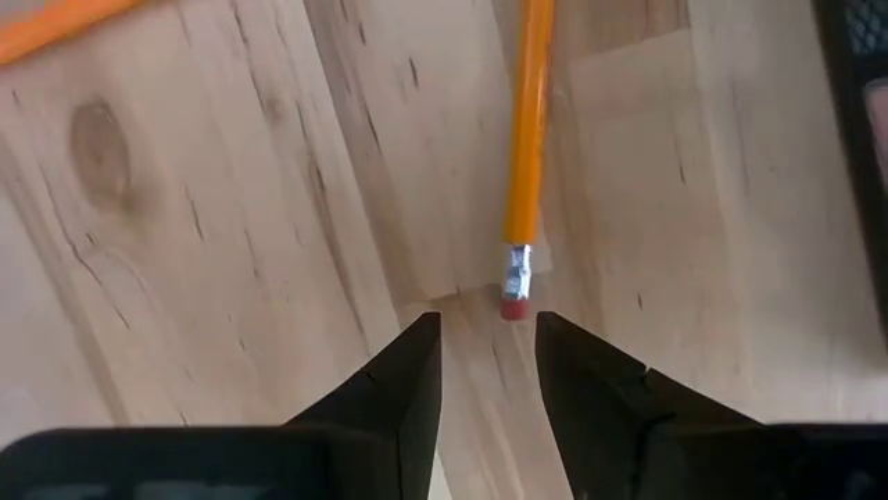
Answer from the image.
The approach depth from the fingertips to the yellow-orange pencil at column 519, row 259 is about 1.1 cm.
